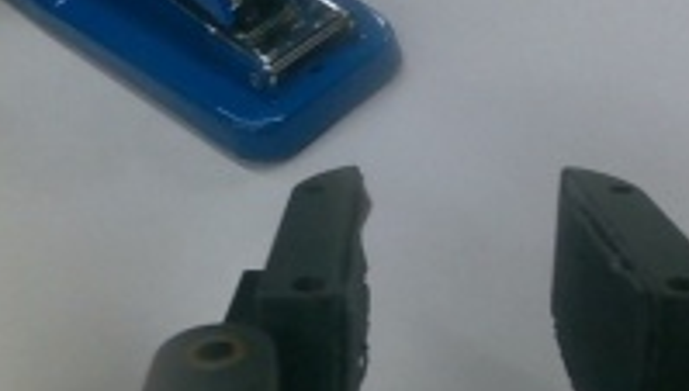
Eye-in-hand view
Prompt: Where along the depth axis is point column 431, row 157, counting from the camera? A rough figure will do.
Response: 6 in

Prompt: In this picture, how far from the camera is point column 382, row 39? A rough figure will do.
Response: 7 in

Prompt: What distance separates point column 313, row 112 from the camera? A rough figure will do.
Response: 7 in

Prompt: I need to know if point column 126, row 36 is closer than 5 in to the camera. Return a boolean.
Response: false

Prompt: Can you tell how far point column 264, row 115 is from the camera? A rough figure will do.
Response: 6 in

